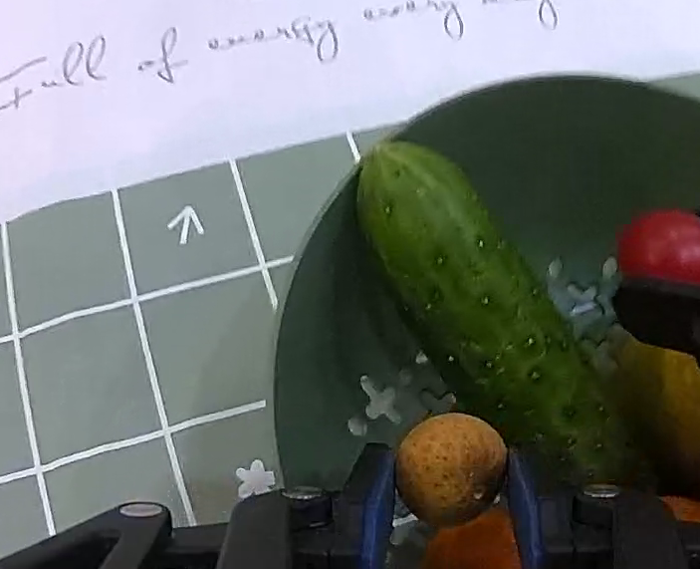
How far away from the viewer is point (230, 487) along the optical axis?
0.23 m

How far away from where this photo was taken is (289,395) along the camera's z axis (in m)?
0.17

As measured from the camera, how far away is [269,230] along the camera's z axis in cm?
27.0

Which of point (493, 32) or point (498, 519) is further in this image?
point (493, 32)

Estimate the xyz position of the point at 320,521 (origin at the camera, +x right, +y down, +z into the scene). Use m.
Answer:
(-0.005, 0.037, 0.111)

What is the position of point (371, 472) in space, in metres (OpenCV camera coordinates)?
(0.003, 0.033, 0.127)

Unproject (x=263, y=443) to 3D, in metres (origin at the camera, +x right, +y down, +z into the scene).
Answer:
(-0.028, 0.050, 0.233)

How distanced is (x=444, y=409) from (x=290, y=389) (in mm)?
87

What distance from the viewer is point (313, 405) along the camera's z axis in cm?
18.5

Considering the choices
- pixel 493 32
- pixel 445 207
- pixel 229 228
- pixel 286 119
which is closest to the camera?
pixel 445 207

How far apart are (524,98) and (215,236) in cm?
12.2

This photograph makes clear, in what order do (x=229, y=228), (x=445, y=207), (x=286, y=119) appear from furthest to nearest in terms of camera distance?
(x=286, y=119) → (x=229, y=228) → (x=445, y=207)

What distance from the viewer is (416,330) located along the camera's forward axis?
0.19 m

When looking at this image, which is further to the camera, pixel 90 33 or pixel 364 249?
pixel 90 33

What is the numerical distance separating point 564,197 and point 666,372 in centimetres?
6.9

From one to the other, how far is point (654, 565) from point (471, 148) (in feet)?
0.50

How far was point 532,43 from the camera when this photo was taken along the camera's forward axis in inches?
12.72

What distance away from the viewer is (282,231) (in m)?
0.27

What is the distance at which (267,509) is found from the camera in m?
0.10

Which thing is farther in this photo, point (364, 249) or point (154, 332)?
point (154, 332)

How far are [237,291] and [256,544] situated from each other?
0.564 ft

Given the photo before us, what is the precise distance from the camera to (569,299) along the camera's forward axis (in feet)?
0.85

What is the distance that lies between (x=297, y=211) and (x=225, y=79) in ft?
0.24
